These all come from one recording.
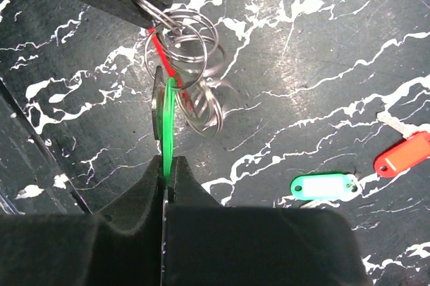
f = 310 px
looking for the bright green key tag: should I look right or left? right
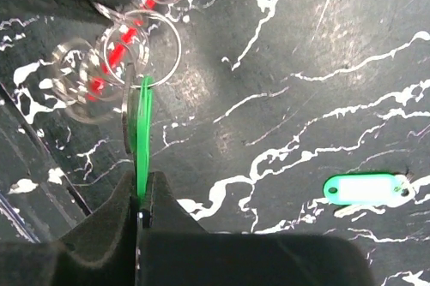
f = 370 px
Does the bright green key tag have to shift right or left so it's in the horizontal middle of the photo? left
